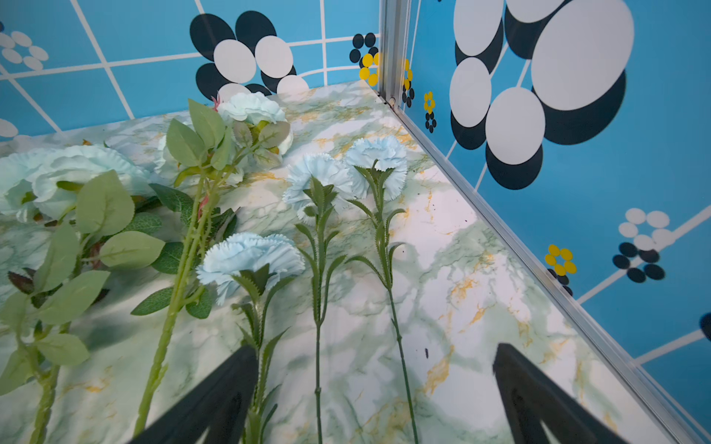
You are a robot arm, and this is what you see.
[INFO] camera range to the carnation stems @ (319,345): 18.8 cm
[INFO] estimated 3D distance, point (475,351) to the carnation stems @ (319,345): 11.9 cm
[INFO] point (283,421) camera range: 16.0 cm
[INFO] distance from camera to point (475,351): 19.1 cm
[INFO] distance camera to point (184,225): 23.3 cm
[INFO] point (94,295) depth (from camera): 16.9 cm
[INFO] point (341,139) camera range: 35.6 cm
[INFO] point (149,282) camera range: 21.6 cm
